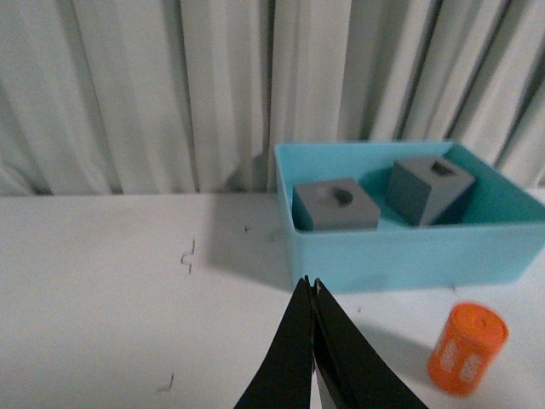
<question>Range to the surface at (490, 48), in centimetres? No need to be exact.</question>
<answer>51 centimetres</answer>
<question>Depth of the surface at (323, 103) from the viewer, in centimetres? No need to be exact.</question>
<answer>52 centimetres</answer>
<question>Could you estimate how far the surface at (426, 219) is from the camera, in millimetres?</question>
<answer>519 millimetres</answer>
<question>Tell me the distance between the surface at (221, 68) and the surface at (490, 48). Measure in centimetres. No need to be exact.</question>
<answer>40 centimetres</answer>
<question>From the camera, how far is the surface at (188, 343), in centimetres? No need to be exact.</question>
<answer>37 centimetres</answer>
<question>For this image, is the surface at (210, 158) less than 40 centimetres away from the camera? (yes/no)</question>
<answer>no</answer>
